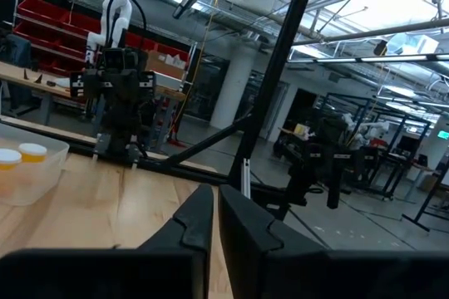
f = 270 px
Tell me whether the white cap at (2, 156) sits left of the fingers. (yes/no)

Yes.

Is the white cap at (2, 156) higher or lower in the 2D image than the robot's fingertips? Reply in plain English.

In the 2D image, the white cap at (2, 156) appears higher than the robot's fingertips.

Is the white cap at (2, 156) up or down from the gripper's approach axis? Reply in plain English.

Shift down.

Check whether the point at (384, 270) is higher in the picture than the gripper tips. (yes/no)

No.

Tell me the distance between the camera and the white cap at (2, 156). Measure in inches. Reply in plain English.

The depth is 16.7 inches.

